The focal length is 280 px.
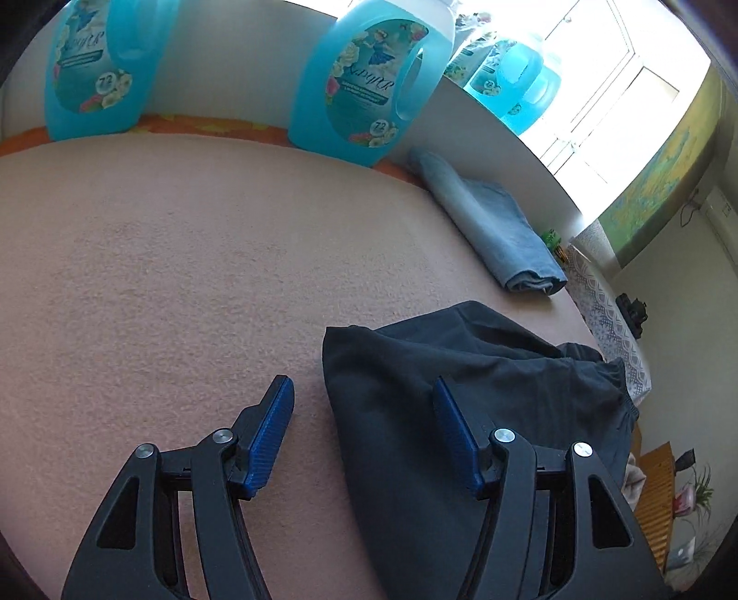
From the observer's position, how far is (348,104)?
275mm

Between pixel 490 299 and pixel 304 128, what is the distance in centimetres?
30.4

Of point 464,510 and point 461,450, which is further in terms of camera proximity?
point 464,510

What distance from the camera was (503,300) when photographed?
317mm

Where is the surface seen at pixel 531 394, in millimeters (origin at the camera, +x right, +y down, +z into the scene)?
(116, 61, 165)

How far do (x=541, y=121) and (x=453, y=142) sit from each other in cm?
154.1

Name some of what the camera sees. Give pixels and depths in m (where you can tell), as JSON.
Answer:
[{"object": "folded light blue towel", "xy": [489, 231], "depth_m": 0.342}, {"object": "pink blanket", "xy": [161, 277], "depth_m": 0.128}, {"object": "dark pants", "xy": [466, 383]}]

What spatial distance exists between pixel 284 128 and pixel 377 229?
0.746ft

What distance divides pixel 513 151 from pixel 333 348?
60.2cm

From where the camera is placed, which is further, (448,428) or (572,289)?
(572,289)

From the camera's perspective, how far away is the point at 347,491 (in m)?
0.111

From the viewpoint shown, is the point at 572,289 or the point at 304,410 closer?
the point at 304,410

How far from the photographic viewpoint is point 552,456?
0.204 feet

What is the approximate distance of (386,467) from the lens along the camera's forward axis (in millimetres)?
101

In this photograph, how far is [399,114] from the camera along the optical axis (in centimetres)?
31.2

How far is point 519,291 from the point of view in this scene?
348mm

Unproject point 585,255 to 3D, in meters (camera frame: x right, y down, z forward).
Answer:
(1.019, -0.233, 0.995)

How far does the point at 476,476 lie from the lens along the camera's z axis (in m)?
0.061
